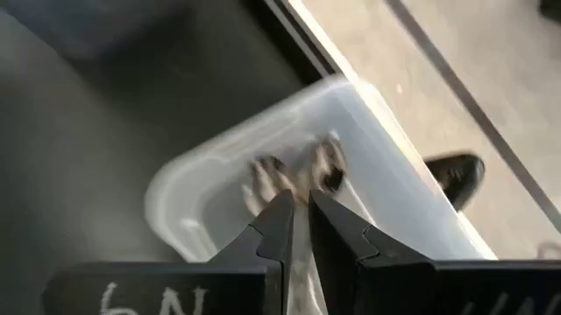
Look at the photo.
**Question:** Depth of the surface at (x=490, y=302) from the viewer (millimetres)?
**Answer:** 36mm

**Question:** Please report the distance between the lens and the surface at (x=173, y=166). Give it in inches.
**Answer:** 8.4in

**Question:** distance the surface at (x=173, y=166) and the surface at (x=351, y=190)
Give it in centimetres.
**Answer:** 13.9cm

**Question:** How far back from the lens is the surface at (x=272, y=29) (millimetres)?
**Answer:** 249mm

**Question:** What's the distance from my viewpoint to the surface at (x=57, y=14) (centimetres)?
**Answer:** 21.6cm

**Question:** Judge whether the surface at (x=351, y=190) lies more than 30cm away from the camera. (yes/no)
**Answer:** No

